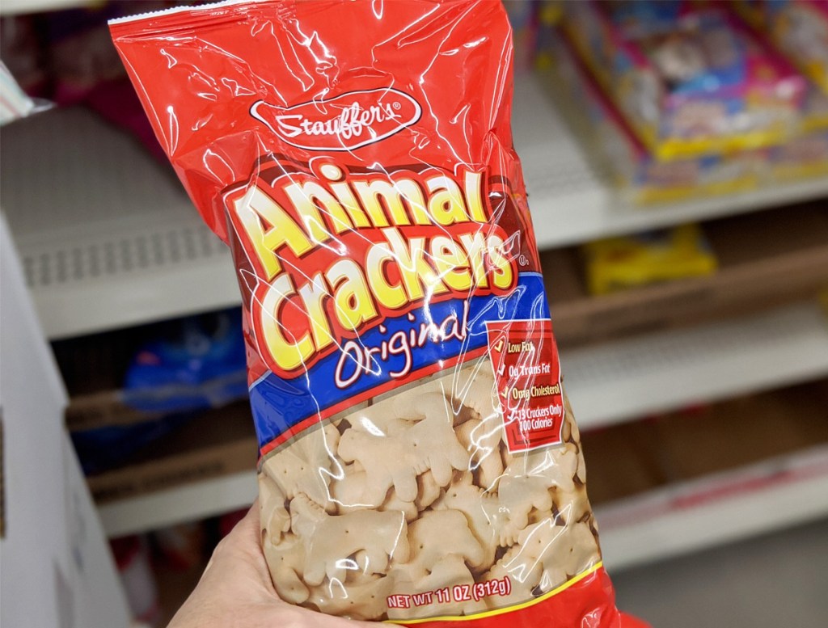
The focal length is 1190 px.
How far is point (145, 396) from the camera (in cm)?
70.0
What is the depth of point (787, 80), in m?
0.675
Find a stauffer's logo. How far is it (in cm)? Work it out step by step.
Pixel: (341, 119)
Edge pixels: (255, 117), (420, 112)
Apparent span = √((420 − 255)² + (117 − 112)²) = 165 px
True span ≈ 7.3 cm
Distance = focal length × true span / apparent span = 1190 × 7.3 / 165 = 52.6 cm
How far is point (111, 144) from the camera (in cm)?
75.0
